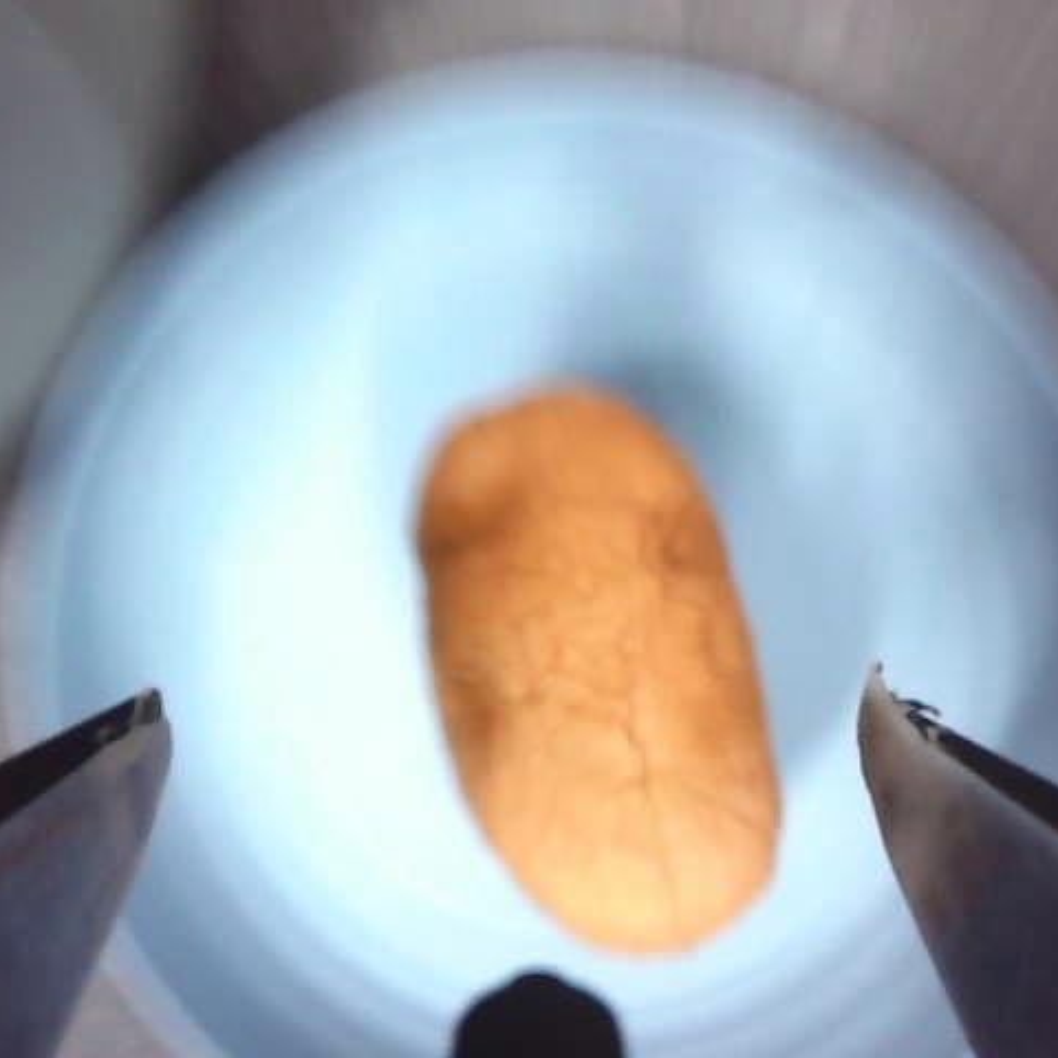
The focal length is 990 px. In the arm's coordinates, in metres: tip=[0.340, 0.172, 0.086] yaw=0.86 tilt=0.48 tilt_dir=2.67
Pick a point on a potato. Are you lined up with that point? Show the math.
Potato: pixel (596, 653)
Where the gripper would land: (535, 705)
Gap right in the picture: about 0.009 m
Gap up in the picture: about 0.008 m
Picture right, in the arm's axes = (cos(yaw), sin(yaw)) = (cos(0.86), sin(0.86)) = (0.652, 0.758)
Picture up, in the arm's axes = (-sin(yaw), cos(yaw)) = (-0.758, 0.652)
Move = gap right * picture right + gap up * picture up = 0.009 * (0.652, 0.758) + 0.008 * (-0.758, 0.652) = (0.000, 0.012) m
Goal = tip + move = (0.340, 0.172) + (0.000, 0.012) = (0.340, 0.184) m
Distance to move = sqrt(0.000^2 + 0.012^2) = 0.012 m
Lined up (within 0.02 m)? 0.012 < 0.02, so yes
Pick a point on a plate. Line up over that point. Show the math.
Plate: pixel (243, 505)
Where the gripper would land: (535, 705)
Gap right in the picture: about -0.067 m
Gap up in the picture: about 0.036 m
Picture right, in the arm's axes = (cos(yaw), sin(yaw)) = (cos(0.86), sin(0.86)) = (0.652, 0.758)
Picture up, in the arm's axes = (-sin(yaw), cos(yaw)) = (-0.758, 0.652)
Move = gap right * picture right + gap up * picture up = -0.067 * (0.652, 0.758) + 0.036 * (-0.758, 0.652) = (-0.071, -0.027) m
Goal = tip + move = (0.340, 0.172) + (-0.071, -0.027) = (0.269, 0.145) m
Distance to move = sqrt((-0.071)^2 + (-0.027)^2) = 0.076 m
Lined up before moving (within 0.02 m)? 0.076 >= 0.02, so no
